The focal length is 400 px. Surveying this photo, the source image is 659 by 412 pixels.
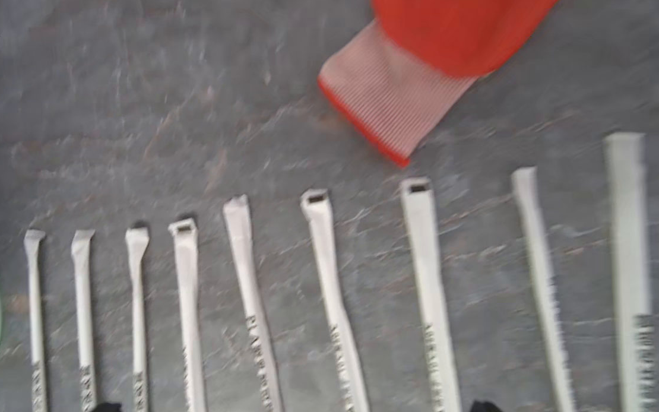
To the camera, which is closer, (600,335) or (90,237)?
(600,335)

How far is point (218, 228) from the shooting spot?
23.7 centimetres

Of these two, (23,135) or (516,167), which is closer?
(516,167)

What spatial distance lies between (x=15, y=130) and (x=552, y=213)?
342mm

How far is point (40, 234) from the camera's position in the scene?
0.829ft

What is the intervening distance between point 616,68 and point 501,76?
0.052m

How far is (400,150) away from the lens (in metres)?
0.215

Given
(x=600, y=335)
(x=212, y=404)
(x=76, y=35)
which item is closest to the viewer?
(x=600, y=335)

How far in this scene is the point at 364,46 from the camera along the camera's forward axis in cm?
22.6

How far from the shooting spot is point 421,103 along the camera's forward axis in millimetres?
219

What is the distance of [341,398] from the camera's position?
0.727ft

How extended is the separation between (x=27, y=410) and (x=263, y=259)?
19.1 centimetres

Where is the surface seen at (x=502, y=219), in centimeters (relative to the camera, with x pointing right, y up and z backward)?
(8.7, -0.6, -21.5)

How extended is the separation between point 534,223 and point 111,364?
0.843 ft

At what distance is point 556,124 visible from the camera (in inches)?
8.42

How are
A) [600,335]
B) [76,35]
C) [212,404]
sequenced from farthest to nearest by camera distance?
[76,35] > [212,404] > [600,335]

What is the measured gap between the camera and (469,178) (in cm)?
21.9

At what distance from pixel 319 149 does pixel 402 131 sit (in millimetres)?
47

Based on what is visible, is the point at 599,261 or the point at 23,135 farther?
the point at 23,135

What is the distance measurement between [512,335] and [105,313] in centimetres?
23.8

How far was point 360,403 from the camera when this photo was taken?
0.218m

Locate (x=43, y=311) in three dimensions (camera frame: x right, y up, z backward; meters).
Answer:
(-0.193, -0.066, -0.251)

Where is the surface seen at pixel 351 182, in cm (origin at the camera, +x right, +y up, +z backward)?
(1.1, 1.3, -22.8)
